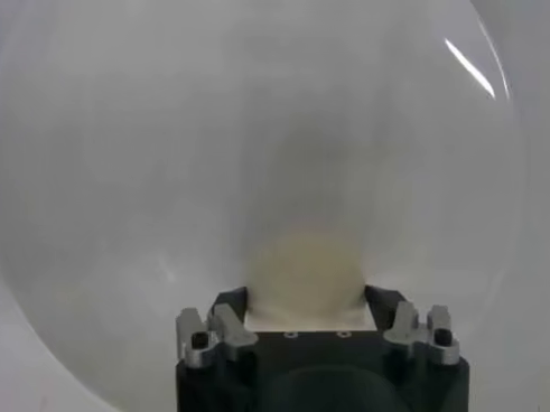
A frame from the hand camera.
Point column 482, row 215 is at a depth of 0.25 metres.
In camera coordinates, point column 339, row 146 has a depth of 0.24 metres.
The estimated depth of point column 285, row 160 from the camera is 0.23 metres.
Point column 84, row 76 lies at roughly 0.20 metres from the camera.
